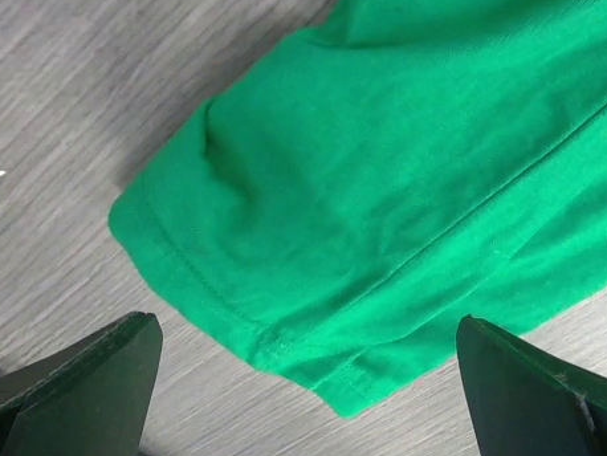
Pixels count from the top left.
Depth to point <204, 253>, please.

6.7in

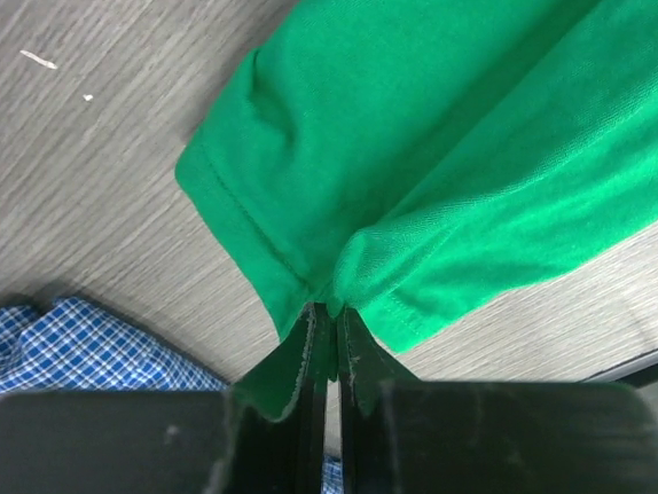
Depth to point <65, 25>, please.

5.9in

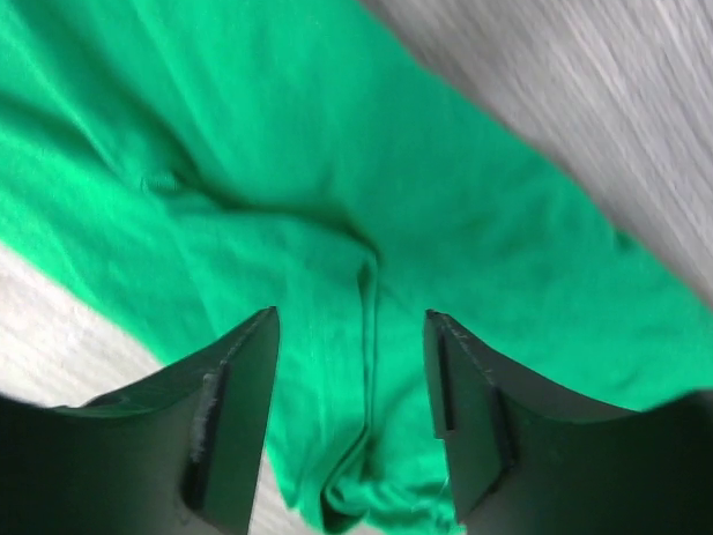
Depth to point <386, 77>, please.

5.5in

